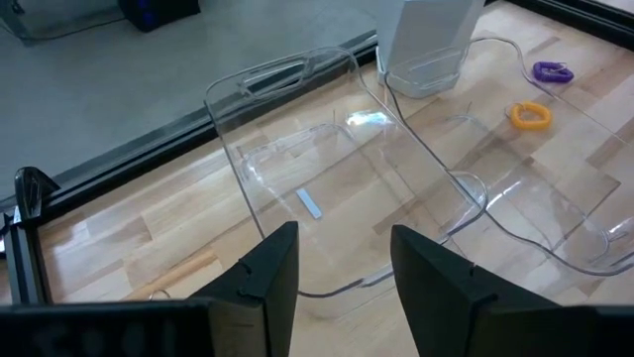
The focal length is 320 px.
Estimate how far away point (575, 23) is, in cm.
56.0
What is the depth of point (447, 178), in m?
0.38
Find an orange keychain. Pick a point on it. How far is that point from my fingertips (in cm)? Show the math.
Where the fingertips would meet: at (349, 238), depth ≈ 11.0 cm
Orange keychain: at (522, 124), depth ≈ 42.0 cm
Ahead = object depth − fingertip depth = 42.0 − 11.0 = 31.0 cm
Right of the fingertips ≈ 25.7 cm
Down from the fingertips ≈ -9.5 cm
Straight-line distance = √(ahead² + right² + down²) = √(31.0² + 25.7² + (-9.5)²) = 41.4 cm
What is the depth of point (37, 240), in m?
0.34
